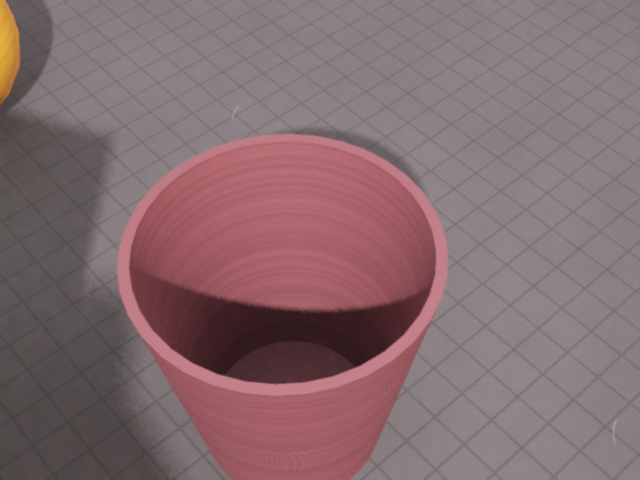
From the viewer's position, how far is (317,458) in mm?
250

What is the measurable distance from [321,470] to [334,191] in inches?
3.23

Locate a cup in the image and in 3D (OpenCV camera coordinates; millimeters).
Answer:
(284, 298), at (-12, 20, 301)

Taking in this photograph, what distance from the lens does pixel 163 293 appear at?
25.6 centimetres

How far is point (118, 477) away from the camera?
0.288 m

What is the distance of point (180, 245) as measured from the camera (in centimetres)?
26.1

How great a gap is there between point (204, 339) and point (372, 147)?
0.132 metres

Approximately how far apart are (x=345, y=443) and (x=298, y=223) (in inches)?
2.75

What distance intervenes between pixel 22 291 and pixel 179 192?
0.376 ft

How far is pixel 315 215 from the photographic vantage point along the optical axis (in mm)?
275

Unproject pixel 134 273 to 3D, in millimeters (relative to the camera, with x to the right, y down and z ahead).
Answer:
(-48, 9, 233)

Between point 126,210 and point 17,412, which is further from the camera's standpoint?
point 126,210

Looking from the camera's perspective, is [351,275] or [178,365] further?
[351,275]

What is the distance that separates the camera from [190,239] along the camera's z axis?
0.264m

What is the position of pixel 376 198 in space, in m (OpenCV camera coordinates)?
(0.016, -0.012, 0.258)

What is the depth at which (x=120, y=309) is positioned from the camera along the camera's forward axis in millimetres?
329

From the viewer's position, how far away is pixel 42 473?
0.949 ft

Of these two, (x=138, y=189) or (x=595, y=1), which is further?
(x=595, y=1)
